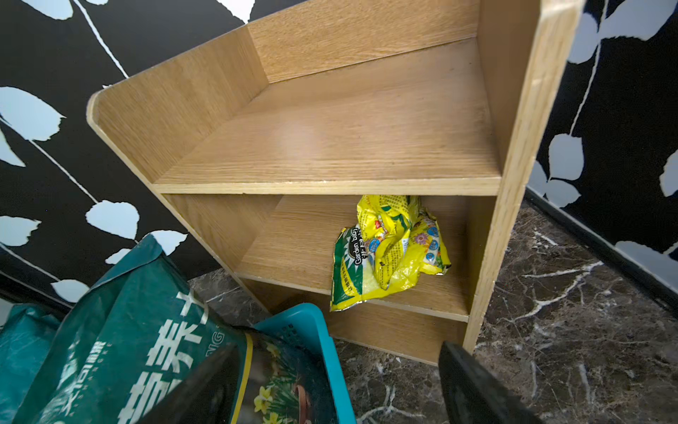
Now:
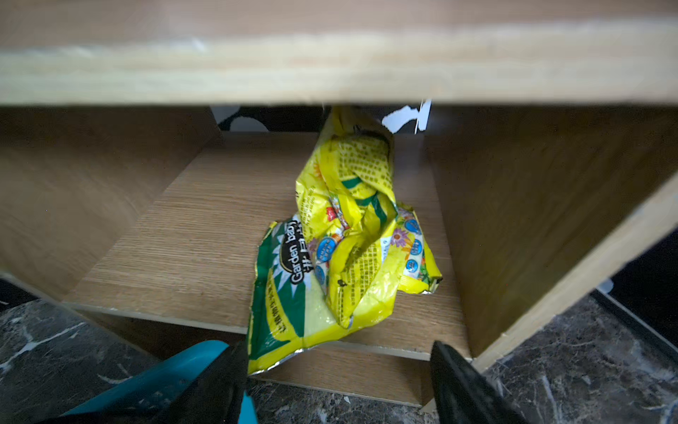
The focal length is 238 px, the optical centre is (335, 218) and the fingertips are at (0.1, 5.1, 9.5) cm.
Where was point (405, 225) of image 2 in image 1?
[427, 231]
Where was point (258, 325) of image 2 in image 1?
[337, 287]
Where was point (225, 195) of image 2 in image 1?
[312, 210]
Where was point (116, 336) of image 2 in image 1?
[254, 297]
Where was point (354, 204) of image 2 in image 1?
[390, 219]
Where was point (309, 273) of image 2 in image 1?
[365, 259]
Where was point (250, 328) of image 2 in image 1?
[333, 289]
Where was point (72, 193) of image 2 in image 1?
[237, 214]
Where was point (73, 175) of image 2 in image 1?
[238, 204]
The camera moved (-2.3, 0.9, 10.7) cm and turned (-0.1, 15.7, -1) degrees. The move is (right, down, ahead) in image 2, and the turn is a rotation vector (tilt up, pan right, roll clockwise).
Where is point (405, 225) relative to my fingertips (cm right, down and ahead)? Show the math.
In image 1: (427, 231)
Lens distortion: small
Without the rotation = (427, 231) rotated by (0.1, -15.7, 1) degrees = (357, 231)
Disparity in x = 357 − 405 = -48 px
Pixels from centre = 357 − 335 = 22 px
Depth = (focal length × move right − pixels from centre × move ahead) / disparity = (238 × (-2.3) − 22 × 10.7) / (-48) = (-547.4 − 235.4) / (-48) = -782.8 / (-48) = 16.3 cm
Right of the camera = (x − centre x) × depth / focal length = (405 − 335) × 16.3 / 238 = 4.8 cm
Down from the camera = (y − centre y) × depth / focal length = (225 − 218) × 16.3 / 238 = 0.5 cm
From the fingertips = (right, down, depth) − fingertips = (4.8, 0.5, 16.3) − (0.1, 5.1, 9.5) = (4.7, -4.6, 6.8) cm
Is that point where the fingertips would close? no
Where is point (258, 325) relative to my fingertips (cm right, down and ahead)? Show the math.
In image 1: (337, 287)
Lens distortion: small
Without the rotation = (337, 287) rotated by (0.1, -15.7, 1) degrees = (269, 289)
Disparity in y = 289 − 325 = -36 px
Pixels from centre = 289 − 218 = 71 px
Depth = (focal length × move down − pixels from centre × move ahead) / disparity = (238 × 0.9 − 71 × 10.7) / (-36) = (214.2 − 759.7) / (-36) = -545.5 / (-36) = 15.2 cm
Right of the camera ≈ -4.9 cm
Down from the camera ≈ 6.4 cm
From the fingertips = (right, down, depth) − fingertips = (-4.9, 6.4, 15.2) − (0.1, 5.1, 9.5) = (-5.0, 1.3, 5.7) cm
Is that point where the fingertips would close? no
